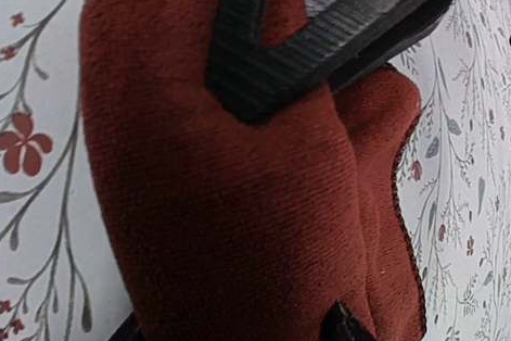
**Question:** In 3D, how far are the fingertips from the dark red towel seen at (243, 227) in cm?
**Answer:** 4.4

